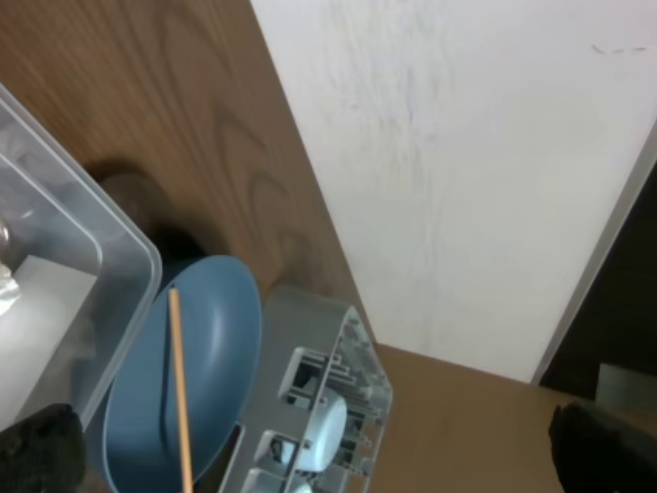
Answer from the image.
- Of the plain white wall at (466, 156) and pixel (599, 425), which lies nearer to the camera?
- pixel (599, 425)
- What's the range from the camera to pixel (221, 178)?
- 47.0 centimeters
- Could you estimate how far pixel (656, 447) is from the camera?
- 7.2 centimeters
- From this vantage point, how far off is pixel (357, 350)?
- 69.1 centimeters
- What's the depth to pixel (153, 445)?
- 42.3 centimeters
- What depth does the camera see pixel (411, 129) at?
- 54.0 centimeters
